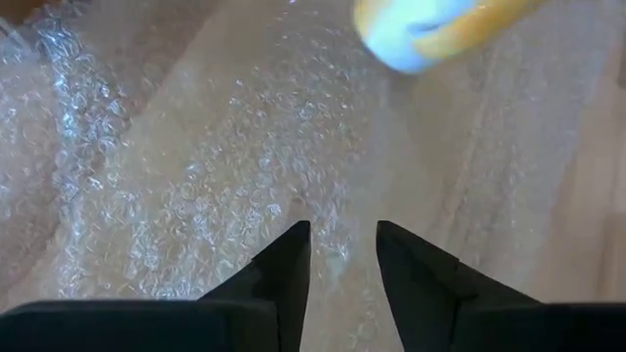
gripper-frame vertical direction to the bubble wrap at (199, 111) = up
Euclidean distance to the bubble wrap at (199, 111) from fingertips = 120 mm
